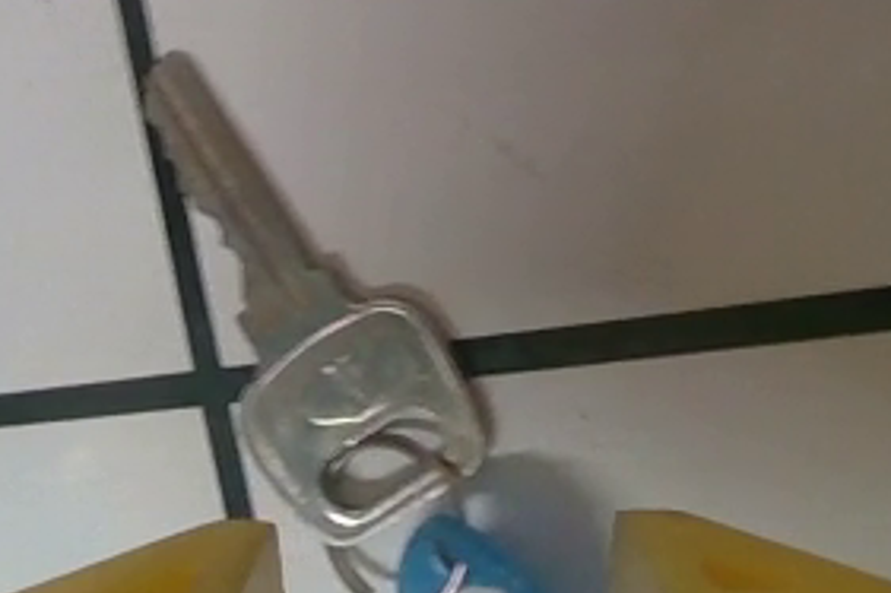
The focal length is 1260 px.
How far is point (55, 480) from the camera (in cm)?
14.6
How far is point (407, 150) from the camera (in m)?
0.124
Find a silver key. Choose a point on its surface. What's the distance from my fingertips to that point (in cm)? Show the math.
Where the fingertips would meet: at (445, 580), depth ≈ 9.3 cm
Silver key: at (359, 375), depth ≈ 12.7 cm
Forward = object depth − fingertip depth = 12.7 − 9.3 = 3.4 cm
Right of the fingertips ≈ -0.8 cm
Down from the fingertips ≈ -0.8 cm
Distance = √(forward² + right² + down²) = √(3.4² + (-0.8)² + (-0.8)²) = 3.6 cm
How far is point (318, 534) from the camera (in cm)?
13.2
